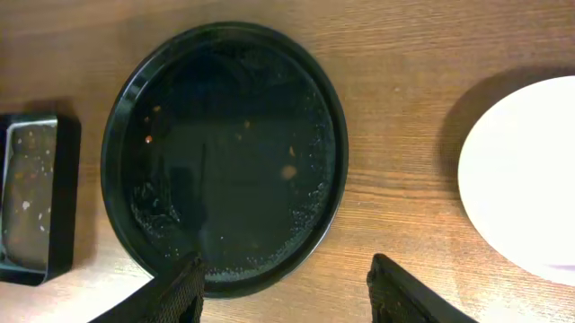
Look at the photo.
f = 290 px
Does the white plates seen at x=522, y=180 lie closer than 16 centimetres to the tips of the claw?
no
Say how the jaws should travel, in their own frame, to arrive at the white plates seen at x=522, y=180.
right: 23.9 centimetres, down: 6.9 centimetres, forward: 18.7 centimetres
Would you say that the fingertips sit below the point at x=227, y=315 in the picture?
no
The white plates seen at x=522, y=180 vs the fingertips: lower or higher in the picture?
higher
